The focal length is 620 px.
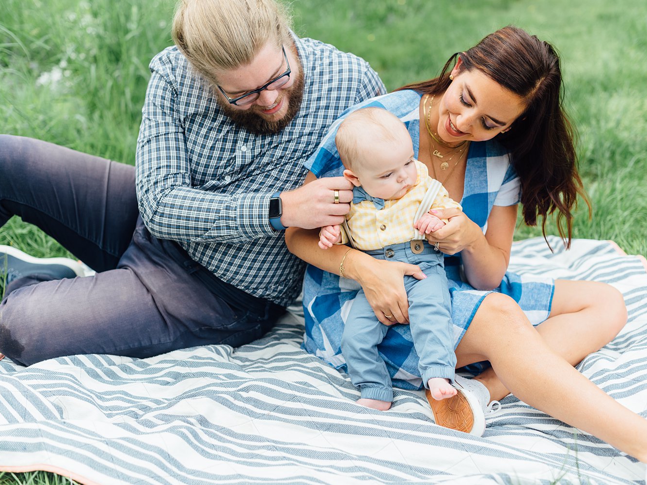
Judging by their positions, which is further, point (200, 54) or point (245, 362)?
point (245, 362)

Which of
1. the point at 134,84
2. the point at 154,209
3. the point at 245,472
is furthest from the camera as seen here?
the point at 134,84

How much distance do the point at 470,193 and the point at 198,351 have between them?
1.31 meters

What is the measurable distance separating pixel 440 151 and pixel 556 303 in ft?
2.64

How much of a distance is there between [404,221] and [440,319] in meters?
0.38

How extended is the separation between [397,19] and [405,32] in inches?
17.4

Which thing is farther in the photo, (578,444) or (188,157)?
(188,157)

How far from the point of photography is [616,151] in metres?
3.97

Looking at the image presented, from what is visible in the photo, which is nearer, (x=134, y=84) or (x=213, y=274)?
(x=213, y=274)

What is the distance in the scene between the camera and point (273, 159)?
256 centimetres

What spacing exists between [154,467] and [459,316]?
3.70ft

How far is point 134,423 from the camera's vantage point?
2.18 meters

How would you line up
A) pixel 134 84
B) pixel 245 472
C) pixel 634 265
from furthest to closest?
pixel 134 84, pixel 634 265, pixel 245 472

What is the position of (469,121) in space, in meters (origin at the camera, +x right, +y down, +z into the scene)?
(0.51, -0.42, 2.18)

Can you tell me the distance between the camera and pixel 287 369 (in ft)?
8.40

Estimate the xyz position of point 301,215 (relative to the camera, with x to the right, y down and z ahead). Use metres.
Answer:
(-0.08, -0.10, 2.25)

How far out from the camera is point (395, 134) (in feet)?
6.97

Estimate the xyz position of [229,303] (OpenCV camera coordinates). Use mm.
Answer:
(-410, 268, 2726)

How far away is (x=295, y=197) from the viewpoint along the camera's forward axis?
228 cm

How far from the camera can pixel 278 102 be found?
93.7 inches

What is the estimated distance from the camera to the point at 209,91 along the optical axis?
2506 mm

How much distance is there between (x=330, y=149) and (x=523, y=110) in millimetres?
714

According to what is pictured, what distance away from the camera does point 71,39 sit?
4.26m
